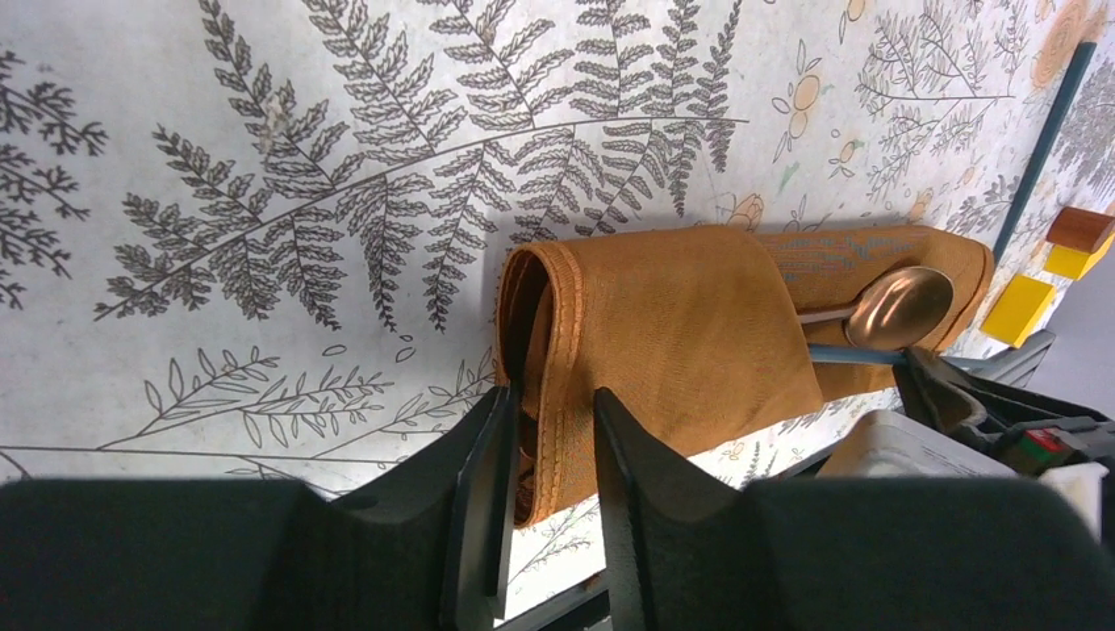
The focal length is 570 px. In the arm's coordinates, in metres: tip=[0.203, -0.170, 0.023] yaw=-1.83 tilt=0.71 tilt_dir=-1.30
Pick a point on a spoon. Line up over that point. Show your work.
Spoon: at (896, 312)
Spot straight below the gripper: (551, 392)
Offset right in the image ~ 0.191 m
Offset up in the image ~ -0.037 m, after correcting for the viewing angle (in raw pixels, the point is above the landing spot)
Image right, in the arm's axes = (cos(yaw), sin(yaw)) = (cos(-1.83), sin(-1.83)) = (-0.256, -0.967)
Image up, in the arm's axes = (-sin(yaw), cos(yaw)) = (0.967, -0.256)
Move = offset right * image right + offset up * image up = 0.191 * (-0.256, -0.967) + (-0.037) * (0.967, -0.256) = (-0.085, -0.175) m
New position = tip + move = (0.203, -0.170) + (-0.085, -0.175) = (0.118, -0.345) m
Distance to move = sqrt((-0.085)**2 + (-0.175)**2) = 0.195 m
Lined up already (within 0.02 m)? 0.195 >= 0.02, so no
